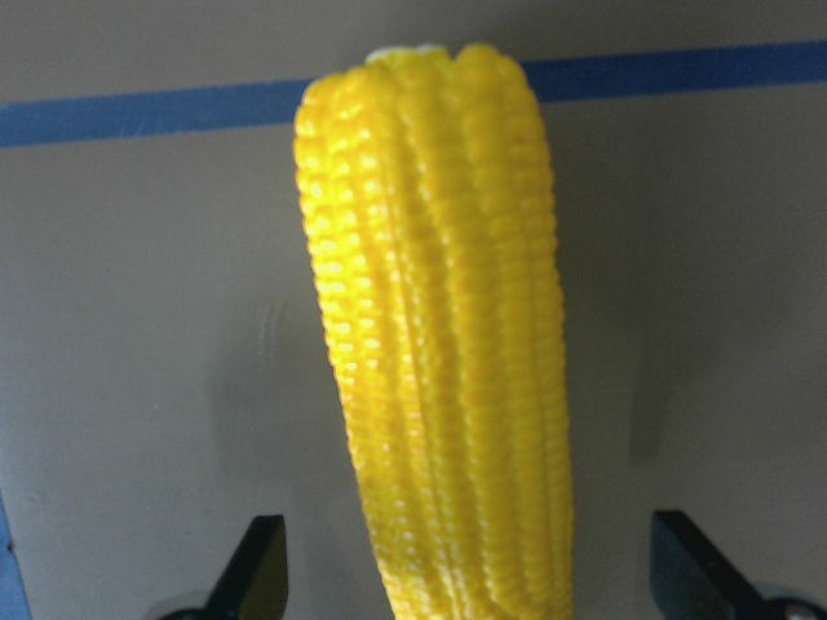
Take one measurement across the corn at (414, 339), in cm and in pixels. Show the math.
Physical size ~ 4.7 cm
Endpoints: (328, 346), (561, 328)
Size in pixels = sqrt((561 - 328)**2 + (346 - 328)**2) = 234 px
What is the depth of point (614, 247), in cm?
15.2
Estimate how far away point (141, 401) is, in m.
0.15
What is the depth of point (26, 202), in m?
0.14
